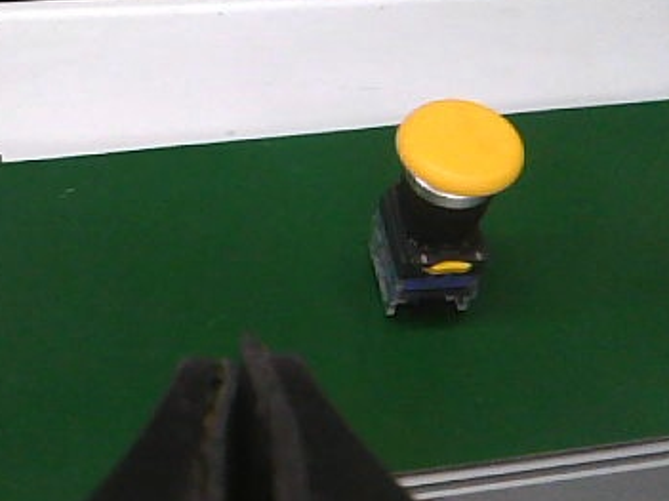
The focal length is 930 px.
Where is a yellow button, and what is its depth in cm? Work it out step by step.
Position in the image: (462, 149)
Endpoints: (397, 147), (523, 147)
Size in pixels = 523 − 397 = 126 px
Actual size ≈ 3.9 cm
Distance from the camera = focal length × actual size / size in pixels = 930 × 3.9 / 126 = 28.8 cm
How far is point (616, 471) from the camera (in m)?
0.312
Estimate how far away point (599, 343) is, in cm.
32.8
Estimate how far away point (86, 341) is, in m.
0.321
